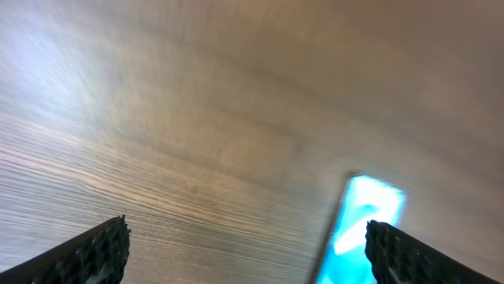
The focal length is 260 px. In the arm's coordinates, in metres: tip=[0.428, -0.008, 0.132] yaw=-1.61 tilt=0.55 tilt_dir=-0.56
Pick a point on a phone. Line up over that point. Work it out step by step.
Phone: pixel (358, 226)
Going straight down, the gripper lands at: (205, 181)
Offset right in the picture ≈ 0.166 m
Offset up in the picture ≈ -0.055 m
Picture right, in the arm's axes = (cos(yaw), sin(yaw)) = (cos(-1.61), sin(-1.61)) = (-0.039, -0.999)
Picture up, in the arm's axes = (-sin(yaw), cos(yaw)) = (0.999, -0.039)
Move = offset right × picture right + offset up × picture up = 0.166 × (-0.039, -0.999) + (-0.055) × (0.999, -0.039) = (-0.061, -0.164) m
Target = tip + move = (0.428, -0.008) + (-0.061, -0.164) = (0.367, -0.172) m
Distance to move = √((-0.061)² + (-0.164)²) = 0.175 m
Already lined up (within 0.02 m)? 0.175 ≥ 0.02, so no
